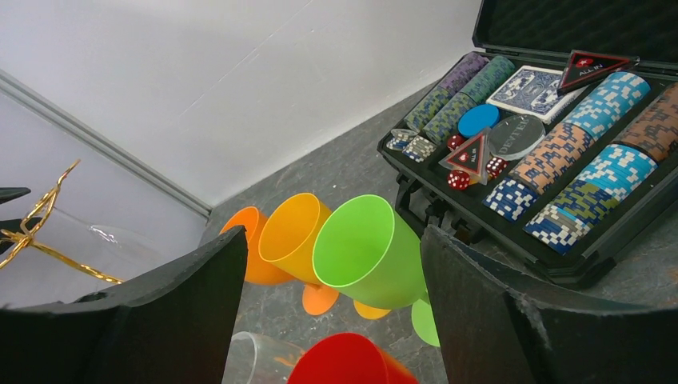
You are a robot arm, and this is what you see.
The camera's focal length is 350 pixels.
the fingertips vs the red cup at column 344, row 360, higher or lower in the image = higher
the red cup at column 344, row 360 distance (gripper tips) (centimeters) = 13.1
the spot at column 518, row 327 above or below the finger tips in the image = below
